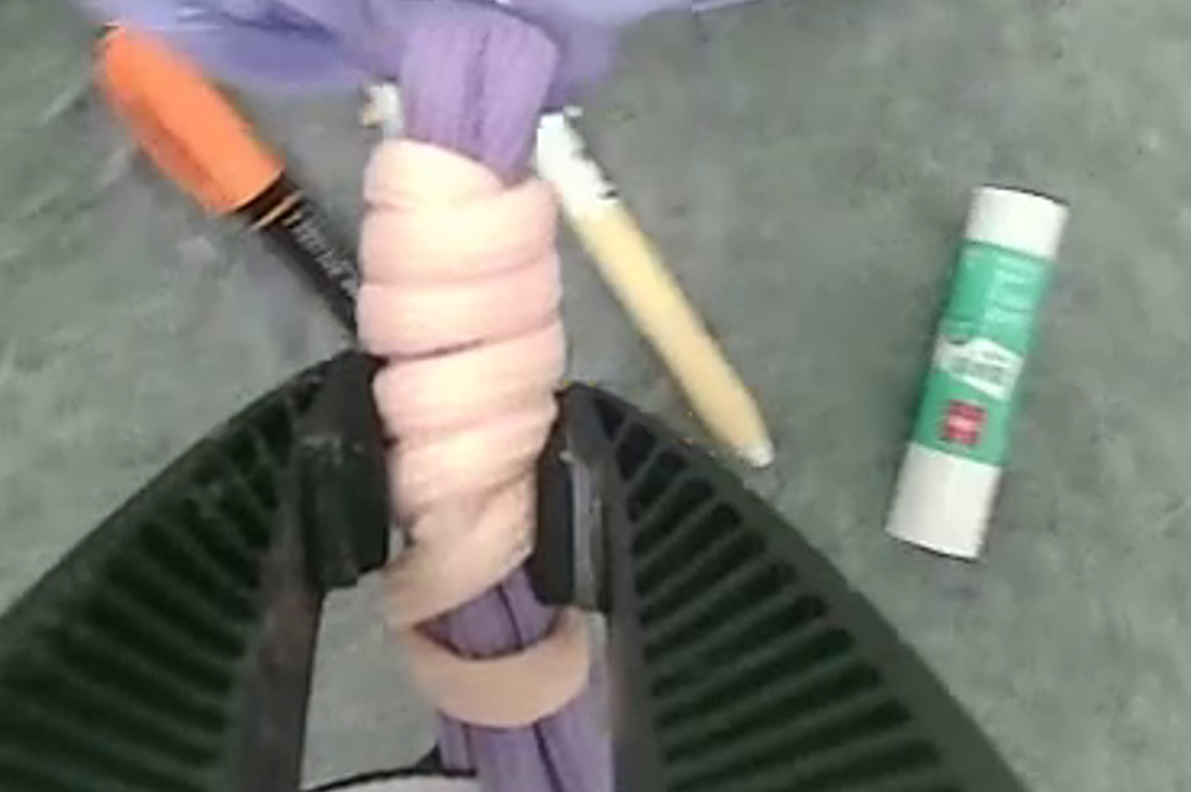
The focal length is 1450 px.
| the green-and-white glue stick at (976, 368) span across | 0.019 m |
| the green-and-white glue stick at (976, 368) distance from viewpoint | 0.322 m |
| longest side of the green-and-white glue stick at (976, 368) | 0.083 m |
